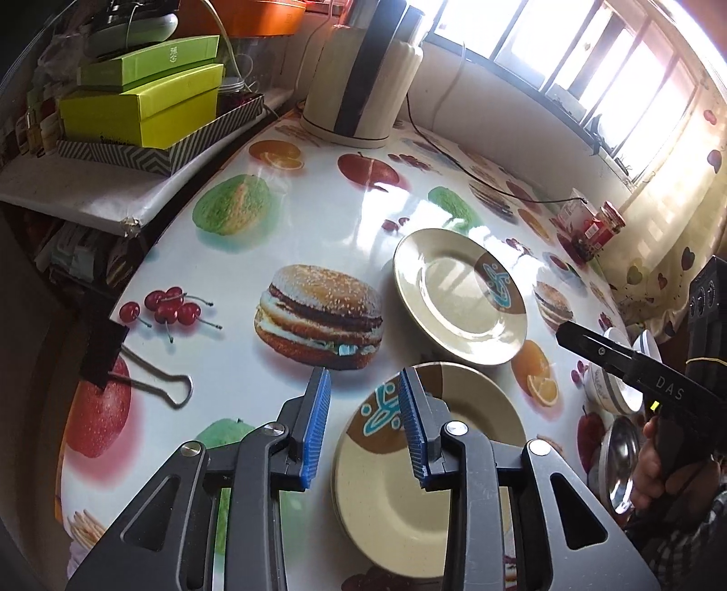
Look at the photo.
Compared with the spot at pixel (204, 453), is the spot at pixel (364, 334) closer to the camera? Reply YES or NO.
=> NO
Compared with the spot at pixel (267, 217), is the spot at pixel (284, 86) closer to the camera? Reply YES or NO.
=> NO
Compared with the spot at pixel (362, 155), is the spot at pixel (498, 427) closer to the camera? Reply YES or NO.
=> YES
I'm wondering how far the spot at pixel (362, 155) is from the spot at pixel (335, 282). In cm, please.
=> 22.9 cm
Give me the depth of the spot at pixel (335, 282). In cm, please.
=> 22.2 cm
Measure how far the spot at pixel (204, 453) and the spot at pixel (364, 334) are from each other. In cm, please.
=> 15.2 cm
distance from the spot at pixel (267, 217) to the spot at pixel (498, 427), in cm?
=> 26.5 cm
